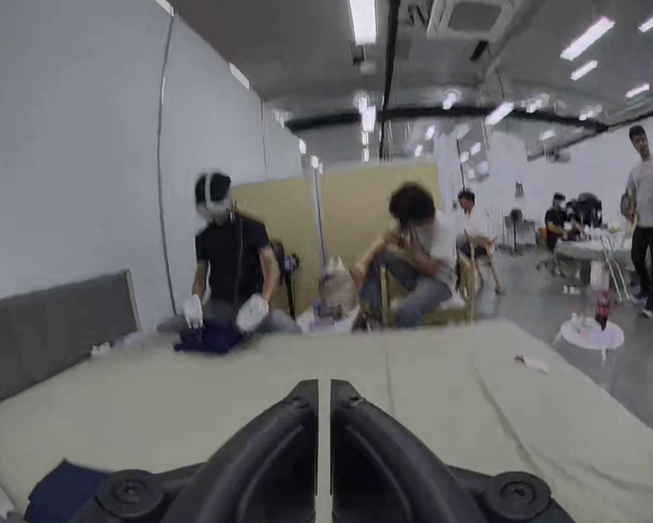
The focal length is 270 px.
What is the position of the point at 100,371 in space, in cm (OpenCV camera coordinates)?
(-95.8, 46.8, 83.9)

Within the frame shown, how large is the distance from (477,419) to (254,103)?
440.4 cm

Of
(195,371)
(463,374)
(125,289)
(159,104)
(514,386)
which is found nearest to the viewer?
(514,386)

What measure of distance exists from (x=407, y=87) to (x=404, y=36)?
1.63m

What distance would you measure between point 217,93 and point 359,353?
9.863ft

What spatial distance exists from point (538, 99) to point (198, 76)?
9171mm

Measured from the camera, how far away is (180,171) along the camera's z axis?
1969mm

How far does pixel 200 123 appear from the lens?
7.310ft

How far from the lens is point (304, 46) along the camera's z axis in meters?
5.12

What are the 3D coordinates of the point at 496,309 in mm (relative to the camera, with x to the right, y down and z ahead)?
(1806, 504, 2529)

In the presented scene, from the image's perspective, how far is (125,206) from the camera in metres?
1.41

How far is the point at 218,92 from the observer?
8.351 feet

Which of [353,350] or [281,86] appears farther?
[281,86]

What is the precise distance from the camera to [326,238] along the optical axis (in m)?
2.22

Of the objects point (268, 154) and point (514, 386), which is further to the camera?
point (268, 154)

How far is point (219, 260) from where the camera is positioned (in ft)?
4.88

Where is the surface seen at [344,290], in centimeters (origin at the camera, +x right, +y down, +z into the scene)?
(13.6, 21.7, 204.7)

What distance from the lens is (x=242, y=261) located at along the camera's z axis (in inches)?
57.42

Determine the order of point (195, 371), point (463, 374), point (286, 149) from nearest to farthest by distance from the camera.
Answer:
point (463, 374) → point (195, 371) → point (286, 149)

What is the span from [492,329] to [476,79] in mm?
8286

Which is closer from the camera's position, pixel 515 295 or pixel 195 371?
pixel 195 371

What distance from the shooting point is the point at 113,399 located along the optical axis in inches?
25.88

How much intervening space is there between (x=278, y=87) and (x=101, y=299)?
7.69m
